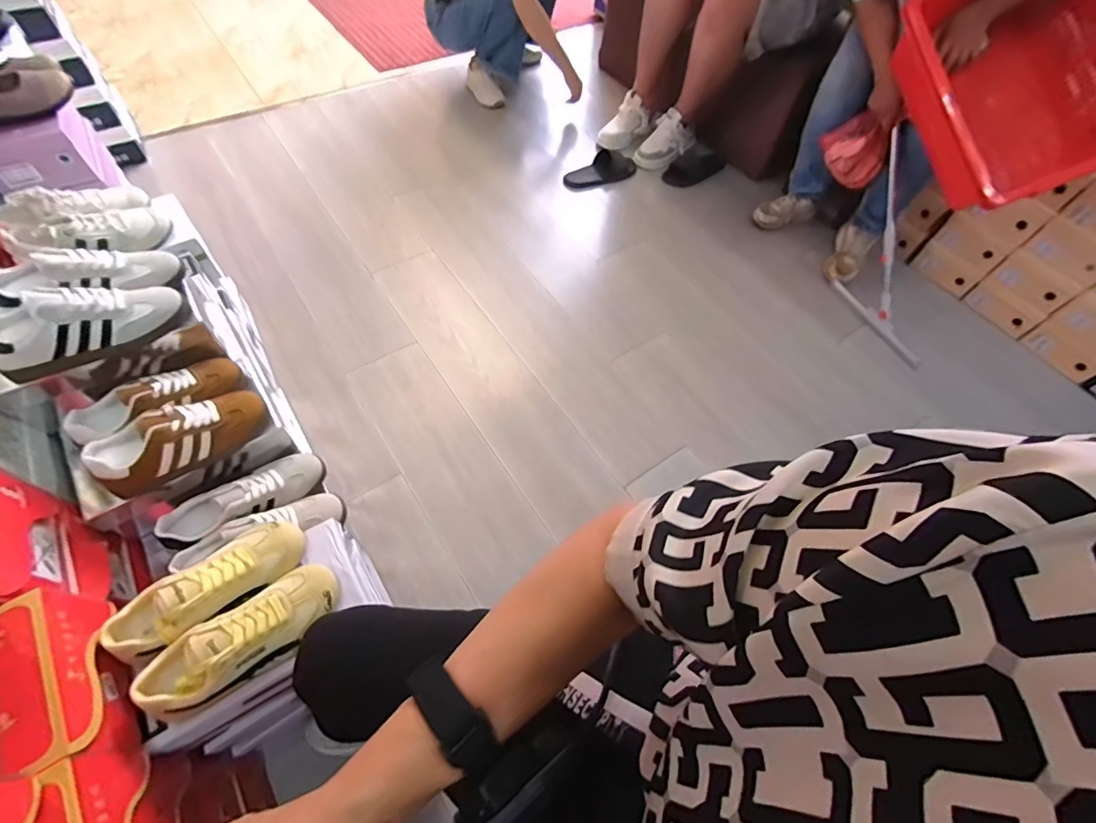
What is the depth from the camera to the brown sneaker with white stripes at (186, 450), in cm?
69.9
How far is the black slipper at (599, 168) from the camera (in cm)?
164.9
